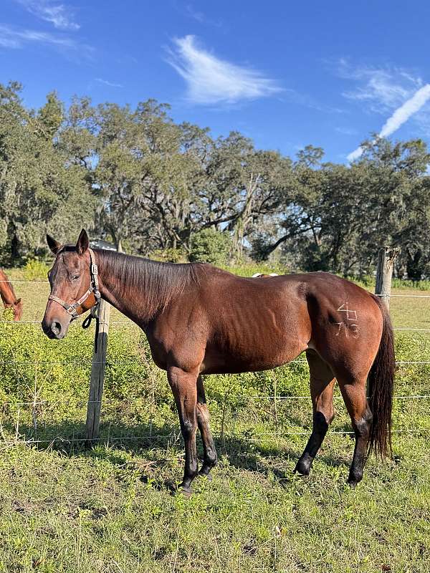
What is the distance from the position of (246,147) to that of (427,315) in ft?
90.9

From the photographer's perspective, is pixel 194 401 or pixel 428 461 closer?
pixel 194 401

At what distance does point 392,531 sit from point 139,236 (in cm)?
3984

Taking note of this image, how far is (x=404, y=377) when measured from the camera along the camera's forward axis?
533 cm

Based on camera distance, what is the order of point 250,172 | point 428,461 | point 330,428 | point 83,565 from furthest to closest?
point 250,172 > point 330,428 > point 428,461 > point 83,565

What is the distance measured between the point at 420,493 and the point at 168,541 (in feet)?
6.76

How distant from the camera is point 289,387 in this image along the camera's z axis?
16.8 feet

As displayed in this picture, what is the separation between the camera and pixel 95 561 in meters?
2.46

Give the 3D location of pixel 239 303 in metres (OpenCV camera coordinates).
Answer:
(0.21, 0.14, 3.40)

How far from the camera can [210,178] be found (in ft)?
125

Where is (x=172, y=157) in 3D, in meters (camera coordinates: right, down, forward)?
(-3.53, -10.64, 33.75)

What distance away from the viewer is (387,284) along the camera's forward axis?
4453 millimetres

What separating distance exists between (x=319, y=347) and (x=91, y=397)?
7.80 ft

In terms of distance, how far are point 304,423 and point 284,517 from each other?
195cm

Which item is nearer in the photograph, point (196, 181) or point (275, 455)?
point (275, 455)

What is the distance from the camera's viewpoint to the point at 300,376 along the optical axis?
5211 mm

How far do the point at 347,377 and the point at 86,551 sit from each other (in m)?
2.28

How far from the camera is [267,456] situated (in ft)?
13.3

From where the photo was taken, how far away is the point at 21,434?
414 cm

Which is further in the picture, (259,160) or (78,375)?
(259,160)

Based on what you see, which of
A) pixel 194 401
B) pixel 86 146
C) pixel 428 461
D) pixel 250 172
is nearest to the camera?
pixel 194 401

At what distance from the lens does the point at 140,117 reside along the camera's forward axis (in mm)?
35469

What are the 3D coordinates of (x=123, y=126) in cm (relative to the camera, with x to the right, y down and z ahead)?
(-760, -1332, 3394)
